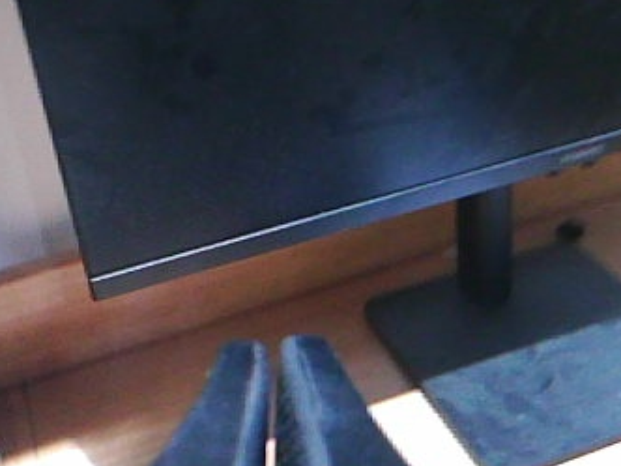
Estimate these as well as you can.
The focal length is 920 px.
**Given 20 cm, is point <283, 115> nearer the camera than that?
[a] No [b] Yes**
[a]

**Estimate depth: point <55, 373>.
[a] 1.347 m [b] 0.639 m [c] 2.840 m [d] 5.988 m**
[b]

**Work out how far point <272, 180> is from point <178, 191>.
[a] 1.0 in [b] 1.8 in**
[b]

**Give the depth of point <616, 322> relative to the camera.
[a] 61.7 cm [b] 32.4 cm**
[a]

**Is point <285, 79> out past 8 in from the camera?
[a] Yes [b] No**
[a]

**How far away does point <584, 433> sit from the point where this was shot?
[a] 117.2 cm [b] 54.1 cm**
[b]

